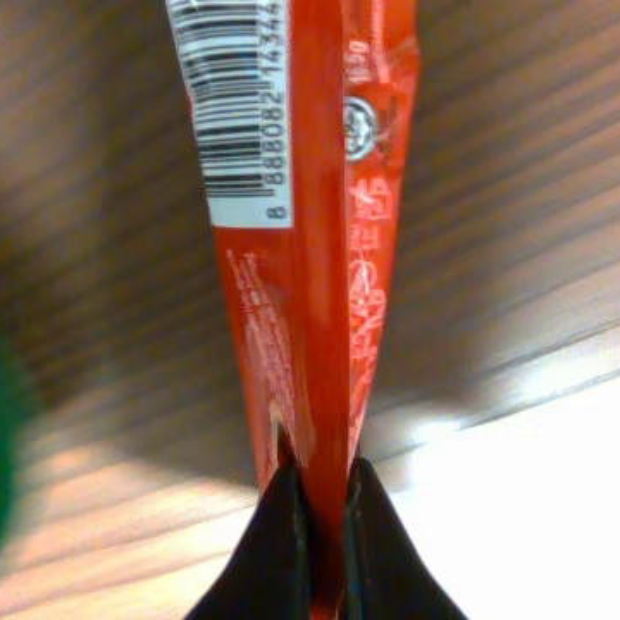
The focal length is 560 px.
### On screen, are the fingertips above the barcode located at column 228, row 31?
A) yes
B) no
B) no

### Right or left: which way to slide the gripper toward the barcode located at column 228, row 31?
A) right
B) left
B) left

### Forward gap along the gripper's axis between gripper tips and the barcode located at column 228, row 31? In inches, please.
0.2 inches

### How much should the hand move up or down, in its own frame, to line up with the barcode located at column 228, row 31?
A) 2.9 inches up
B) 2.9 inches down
A) 2.9 inches up

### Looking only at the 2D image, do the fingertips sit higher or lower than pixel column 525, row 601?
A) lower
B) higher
B) higher

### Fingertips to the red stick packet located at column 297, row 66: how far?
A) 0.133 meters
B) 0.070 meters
B) 0.070 meters

